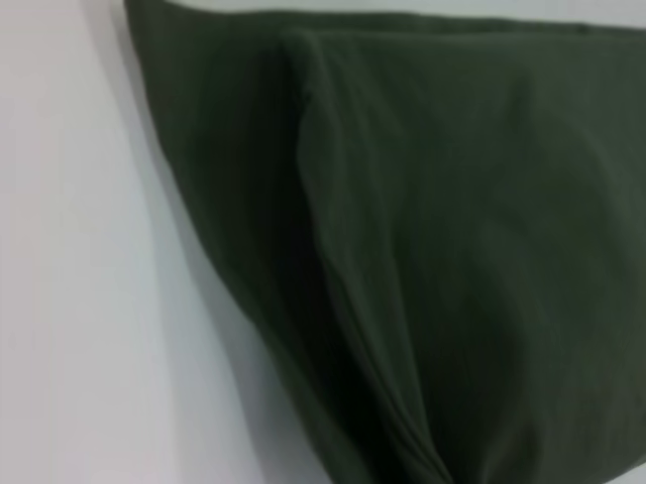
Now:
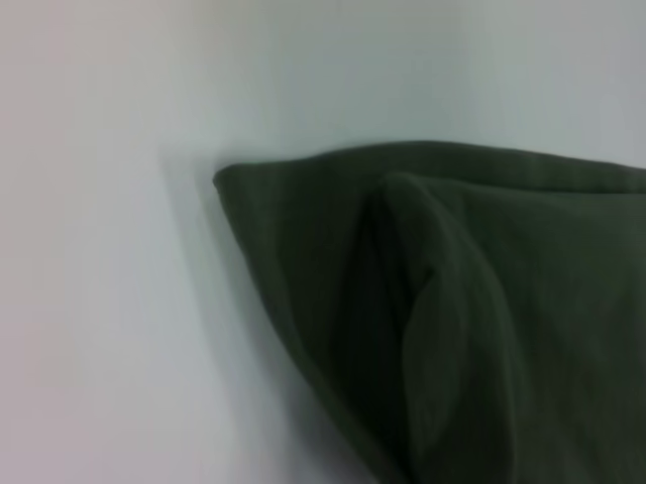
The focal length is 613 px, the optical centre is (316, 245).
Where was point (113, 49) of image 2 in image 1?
[93, 55]
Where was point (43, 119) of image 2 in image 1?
[47, 118]
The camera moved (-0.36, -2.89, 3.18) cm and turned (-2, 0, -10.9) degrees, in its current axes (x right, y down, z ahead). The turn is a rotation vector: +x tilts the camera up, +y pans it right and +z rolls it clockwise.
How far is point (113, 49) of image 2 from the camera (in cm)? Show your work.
In image 1: (93, 55)
Lens distortion: small
Corrected for the turn = (93, 55) rotated by (2, 0, 10.9) degrees = (133, -8)
Parallax in y = -8 - 49 = -57 px
Pixels from centre = -8 - 245 = -253 px
Depth = (focal length * move down - pixels from centre * move ahead) / parallax = (613 * (-2.89) - (-253) * 3.18) / (-57) = (-1771.57 - (-804.54)) / (-57) = -967.03 / (-57) = 17.0 cm
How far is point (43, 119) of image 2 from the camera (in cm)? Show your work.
In image 1: (47, 118)
Lens distortion: small
Corrected for the turn = (47, 118) rotated by (2, 0, 10.9) degrees = (76, 46)
Parallax in y = 46 - 119 = -73 px
Pixels from centre = 46 - 245 = -199 px
Depth = (focal length * move down - pixels from centre * move ahead) / parallax = (613 * (-2.89) - (-199) * 3.18) / (-73) = (-1771.57 - (-632.82)) / (-73) = -1138.75 / (-73) = 15.6 cm
